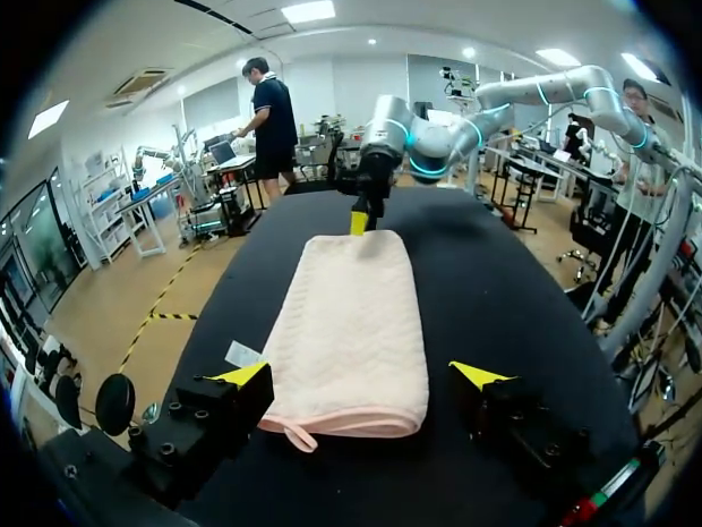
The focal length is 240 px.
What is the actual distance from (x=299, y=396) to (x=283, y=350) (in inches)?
3.03

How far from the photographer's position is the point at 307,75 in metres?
2.91

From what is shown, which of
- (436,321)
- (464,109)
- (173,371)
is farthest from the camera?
(464,109)

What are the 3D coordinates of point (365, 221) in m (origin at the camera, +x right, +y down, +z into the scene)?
(0.024, -0.072, 0.410)

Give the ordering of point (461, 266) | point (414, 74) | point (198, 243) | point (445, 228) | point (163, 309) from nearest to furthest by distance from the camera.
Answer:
point (461, 266) < point (445, 228) < point (163, 309) < point (198, 243) < point (414, 74)

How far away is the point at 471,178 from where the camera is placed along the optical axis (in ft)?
6.94

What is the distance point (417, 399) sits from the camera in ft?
0.64

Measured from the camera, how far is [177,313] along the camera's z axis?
132.2 centimetres

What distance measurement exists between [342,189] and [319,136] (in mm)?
2581

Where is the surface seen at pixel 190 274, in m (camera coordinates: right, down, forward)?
(-1.338, 0.078, 1.682)

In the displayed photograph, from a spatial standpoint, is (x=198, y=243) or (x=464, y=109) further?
(x=198, y=243)

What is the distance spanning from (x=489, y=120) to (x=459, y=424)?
1.980 ft

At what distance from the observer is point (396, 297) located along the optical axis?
1.084ft

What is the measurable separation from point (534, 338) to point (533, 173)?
1943 mm

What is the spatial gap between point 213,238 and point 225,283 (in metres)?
2.11

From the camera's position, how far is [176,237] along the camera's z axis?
2332mm

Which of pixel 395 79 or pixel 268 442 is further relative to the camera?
pixel 395 79

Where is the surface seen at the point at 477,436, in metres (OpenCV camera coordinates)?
(0.047, 0.064, 0.063)

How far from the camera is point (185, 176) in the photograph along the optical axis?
1.98 metres

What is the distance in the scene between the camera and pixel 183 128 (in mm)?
3116

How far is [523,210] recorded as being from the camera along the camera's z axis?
2.19 m

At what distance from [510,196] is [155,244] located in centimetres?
442.9

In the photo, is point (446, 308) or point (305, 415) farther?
point (446, 308)
